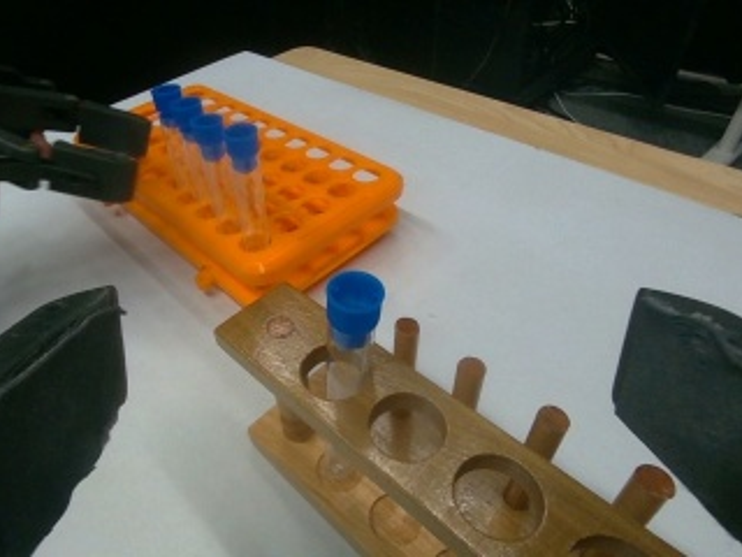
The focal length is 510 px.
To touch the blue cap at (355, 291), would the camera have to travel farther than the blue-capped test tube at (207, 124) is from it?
no
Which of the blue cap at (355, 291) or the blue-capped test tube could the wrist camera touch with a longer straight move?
the blue-capped test tube
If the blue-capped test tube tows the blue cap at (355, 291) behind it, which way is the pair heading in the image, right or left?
left
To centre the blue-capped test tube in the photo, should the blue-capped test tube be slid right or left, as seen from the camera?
right
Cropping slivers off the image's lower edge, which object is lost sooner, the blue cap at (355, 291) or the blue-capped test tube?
the blue cap
